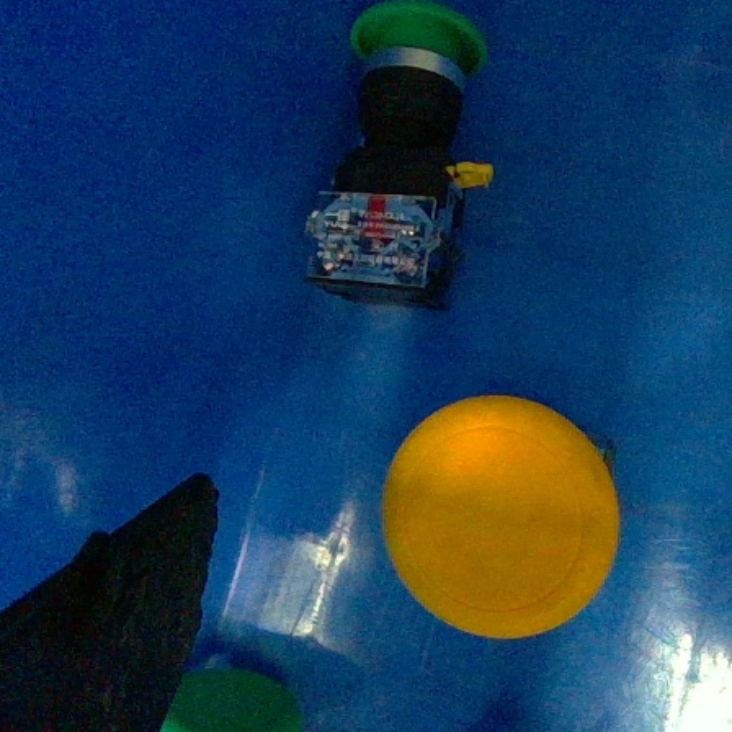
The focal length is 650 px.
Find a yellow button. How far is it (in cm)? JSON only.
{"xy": [500, 510], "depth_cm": 11.2}
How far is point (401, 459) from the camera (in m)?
0.122
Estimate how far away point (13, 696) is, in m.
0.063
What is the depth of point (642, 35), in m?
0.190
